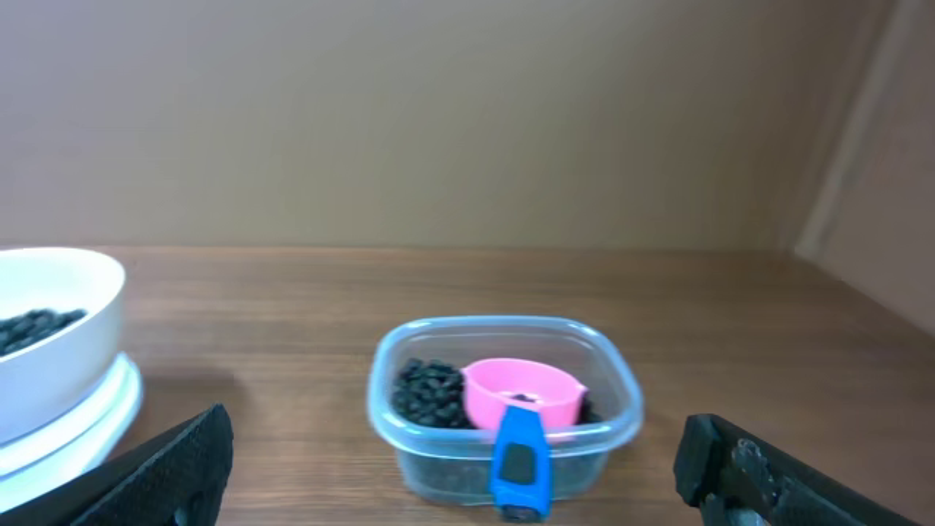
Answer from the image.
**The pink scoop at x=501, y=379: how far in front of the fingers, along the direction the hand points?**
196 millimetres

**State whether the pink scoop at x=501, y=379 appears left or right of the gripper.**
right

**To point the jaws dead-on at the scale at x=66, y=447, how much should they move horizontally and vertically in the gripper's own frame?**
left 238 millimetres, down 147 millimetres

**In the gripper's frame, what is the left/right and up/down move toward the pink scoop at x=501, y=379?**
right 26 millimetres, down 141 millimetres

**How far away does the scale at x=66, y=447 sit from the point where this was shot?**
281 millimetres

